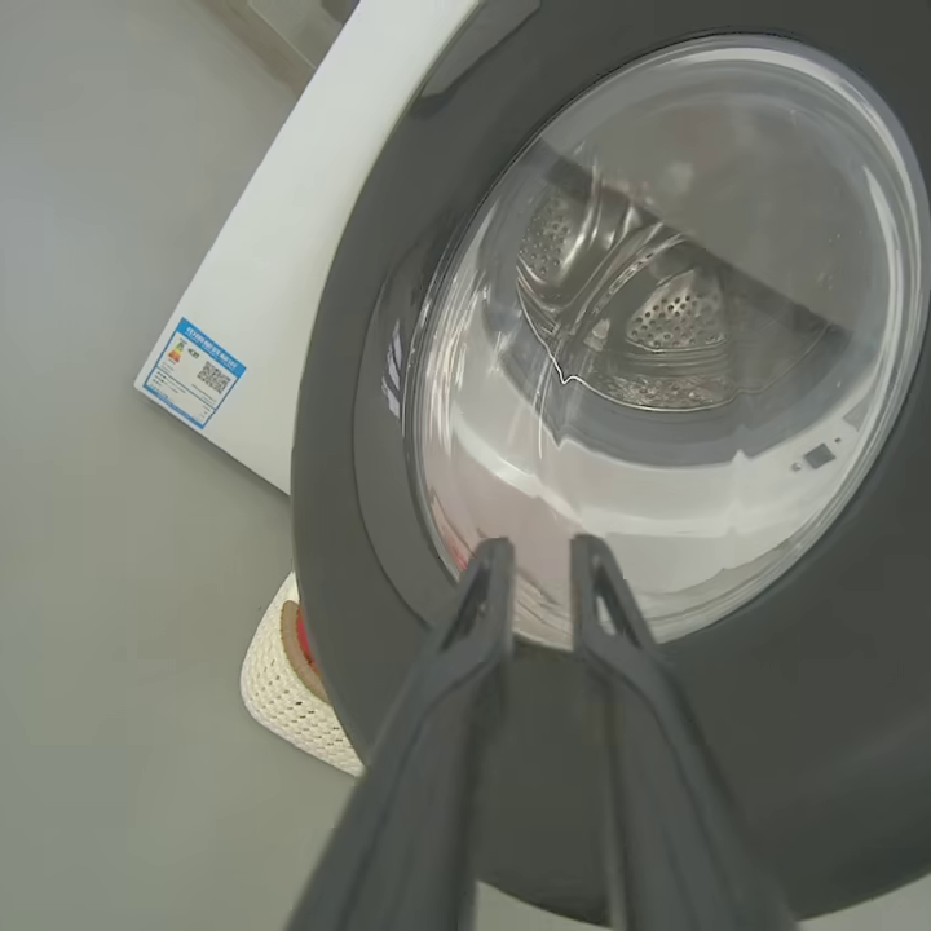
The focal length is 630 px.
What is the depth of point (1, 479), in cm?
54.3
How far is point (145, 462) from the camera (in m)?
0.652
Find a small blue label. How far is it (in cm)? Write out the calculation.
Location: (193, 376)
Edges: (161, 352), (224, 397)
Apparent size = √((224 − 161)² + (397 − 352)²) = 77 px
Real size ≈ 7.1 cm
Depth = focal length × real size ÷ apparent size = 630 × 7.1 ÷ 77 = 58.1 cm
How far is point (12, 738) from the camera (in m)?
0.446
